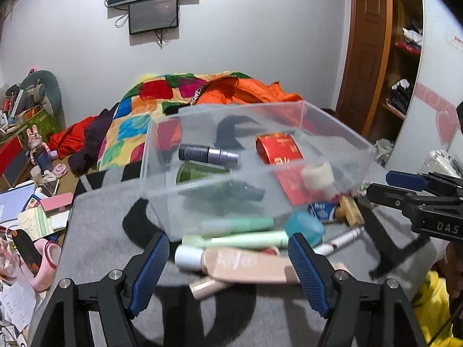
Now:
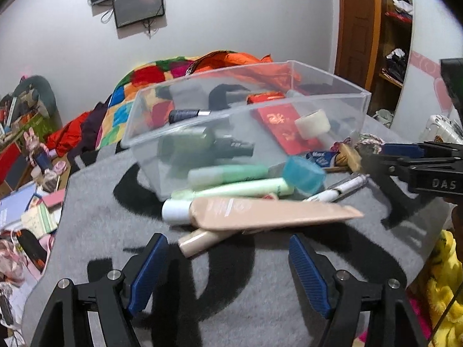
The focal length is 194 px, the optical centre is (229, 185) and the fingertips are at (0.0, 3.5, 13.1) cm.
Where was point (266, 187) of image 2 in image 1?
[270, 240]
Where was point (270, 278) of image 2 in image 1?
[268, 321]
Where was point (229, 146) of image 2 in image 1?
[237, 192]
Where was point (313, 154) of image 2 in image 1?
[314, 206]
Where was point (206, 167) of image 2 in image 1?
[217, 217]
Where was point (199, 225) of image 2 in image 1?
[210, 275]
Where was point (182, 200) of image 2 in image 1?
[194, 247]
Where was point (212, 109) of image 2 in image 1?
[221, 146]
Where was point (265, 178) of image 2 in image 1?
[270, 229]
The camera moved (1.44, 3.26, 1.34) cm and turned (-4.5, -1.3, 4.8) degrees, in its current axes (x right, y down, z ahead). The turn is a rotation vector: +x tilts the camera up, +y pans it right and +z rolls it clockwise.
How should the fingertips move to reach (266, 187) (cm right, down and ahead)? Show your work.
Same point in image 1: (270, 240)
Lens distortion: too large to triangulate
Depth ≈ 16.3 cm
Right of the camera = (x − centre x) × depth / focal length = (266 − 229) × 16.3 / 194 = 3.1 cm
Down from the camera = (y − centre y) × depth / focal length = (187 − 185) × 16.3 / 194 = 0.2 cm
From the fingertips = (right, down, depth) − fingertips = (3.1, 0.2, 16.3) − (0.0, 3.5, 13.1) = (3.1, -3.3, 3.2) cm
Is that point where the fingertips would close? no
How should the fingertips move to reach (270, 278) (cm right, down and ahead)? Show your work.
Same point in image 1: (268, 321)
Lens distortion: too large to triangulate
Depth ≈ 11.7 cm
Right of the camera ≈ 2.8 cm
Down from the camera ≈ 6.3 cm
From the fingertips = (right, down, depth) − fingertips = (2.8, 6.3, 11.7) − (0.0, 3.5, 13.1) = (2.8, 2.8, -1.4) cm
Is that point where the fingertips would close? no
